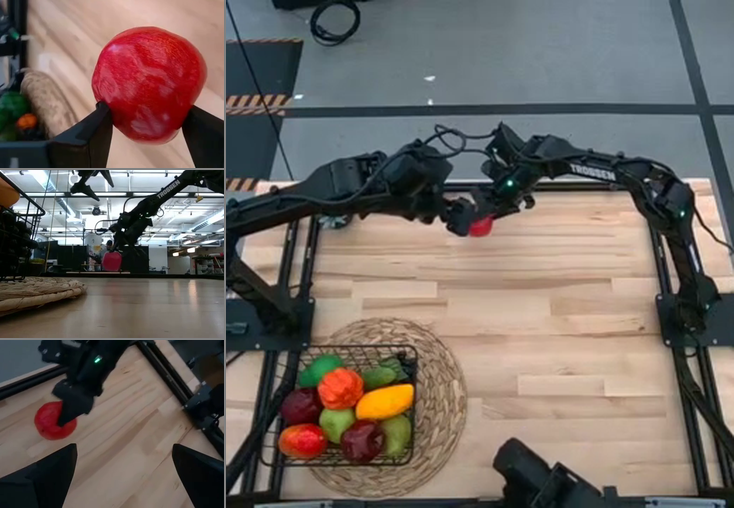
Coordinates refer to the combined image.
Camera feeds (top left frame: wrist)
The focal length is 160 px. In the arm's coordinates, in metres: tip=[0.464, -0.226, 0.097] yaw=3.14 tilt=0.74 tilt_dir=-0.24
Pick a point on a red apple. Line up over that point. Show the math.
Red apple: pixel (149, 83)
Where the gripper would land: (148, 107)
Gap right in the image: about 0.013 m
Gap up in the image: about 0.021 m
Image right, in the arm's axes = (cos(yaw), sin(yaw)) = (cos(3.14), sin(3.14)) = (-1.000, 0.002)
Image up, in the arm's axes = (-sin(yaw), cos(yaw)) = (-0.002, -1.000)
Move = gap right * image right + gap up * image up = 0.013 * (-1.000, 0.002) + 0.021 * (-0.002, -1.000) = (-0.013, -0.021) m
Goal = tip + move = (0.464, -0.226) + (-0.013, -0.021) = (0.451, -0.247) m
Distance to move = sqrt((-0.013)^2 + (-0.021)^2) = 0.025 m
Already lined up (within 0.02 m)? 0.025 >= 0.02, so no
